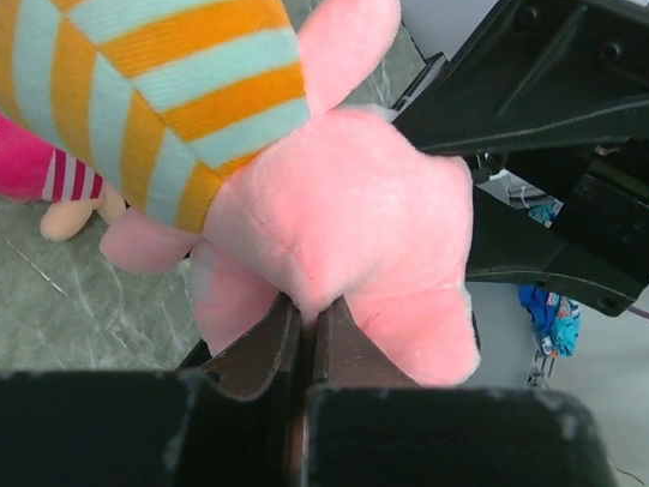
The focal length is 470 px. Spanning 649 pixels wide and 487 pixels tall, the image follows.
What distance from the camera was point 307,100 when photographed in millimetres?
123

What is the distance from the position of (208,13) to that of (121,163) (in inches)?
1.70

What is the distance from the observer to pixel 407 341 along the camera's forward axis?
14.1 cm

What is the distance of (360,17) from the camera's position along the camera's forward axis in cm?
12.9

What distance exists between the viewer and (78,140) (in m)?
0.12

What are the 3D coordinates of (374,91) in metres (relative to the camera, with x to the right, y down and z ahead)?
(0.069, -0.208, 0.639)

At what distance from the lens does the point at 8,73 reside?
0.11m

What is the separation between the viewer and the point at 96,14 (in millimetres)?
101

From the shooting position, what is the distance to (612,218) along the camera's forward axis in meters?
0.20

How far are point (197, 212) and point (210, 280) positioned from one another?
0.085 ft

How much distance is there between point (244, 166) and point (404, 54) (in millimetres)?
655

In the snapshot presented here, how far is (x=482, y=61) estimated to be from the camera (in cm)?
15.6

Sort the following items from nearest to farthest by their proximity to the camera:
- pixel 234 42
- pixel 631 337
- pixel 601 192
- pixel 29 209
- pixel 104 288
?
pixel 234 42 < pixel 601 192 < pixel 29 209 < pixel 104 288 < pixel 631 337

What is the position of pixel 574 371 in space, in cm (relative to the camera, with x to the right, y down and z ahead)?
(52.6, 26.9, 97.3)

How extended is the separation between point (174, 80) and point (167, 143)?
1.5 centimetres

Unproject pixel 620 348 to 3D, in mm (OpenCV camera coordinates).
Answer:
(571, 202, 884)

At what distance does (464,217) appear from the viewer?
14.4 cm

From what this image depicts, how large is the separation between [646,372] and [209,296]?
1.02m

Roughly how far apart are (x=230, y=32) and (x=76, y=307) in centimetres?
32.0

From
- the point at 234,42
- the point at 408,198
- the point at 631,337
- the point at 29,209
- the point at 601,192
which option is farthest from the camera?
the point at 631,337

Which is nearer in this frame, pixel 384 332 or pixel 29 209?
pixel 384 332
